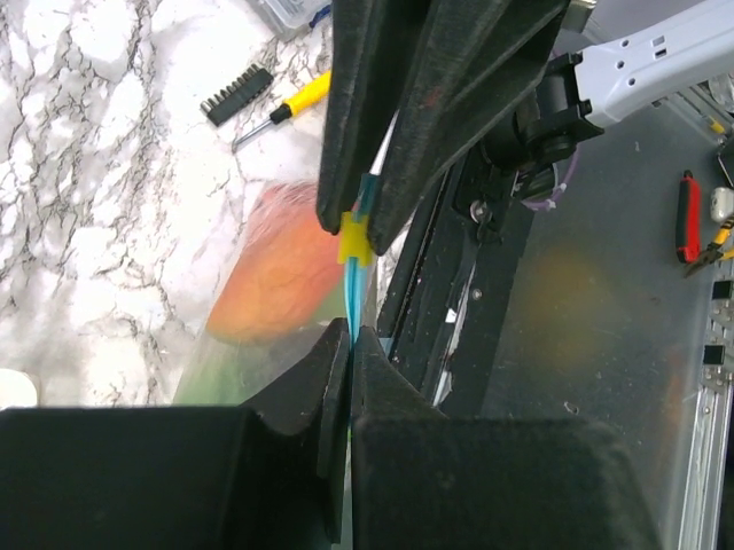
Operator: How far back from the lens is the surface at (343, 351)?
Robot: approx. 4.5 inches
Operator: what is distance of the surface at (576, 44) to the camera
Robot: approx. 25.2 inches
Operator: What is the Euclidean distance between the surface at (576, 44) and the surface at (712, 363)?
Robot: approx. 20.5 inches
Operator: The surface at (181, 356) and the surface at (712, 363): which of them is farther from the lens?
Robot: the surface at (712, 363)
Operator: From this vantage point, how far off is the surface at (618, 203)?
Robot: approx. 25.2 inches
Operator: what depth is the surface at (109, 440) at
Robot: approx. 1.3 inches
Operator: What's the distance from my viewpoint to the surface at (103, 83)?
Robot: approx. 14.9 inches
Operator: Estimate how far the surface at (109, 440) lies from the surface at (181, 356) in the physical scene.
Robot: approx. 14.9 inches
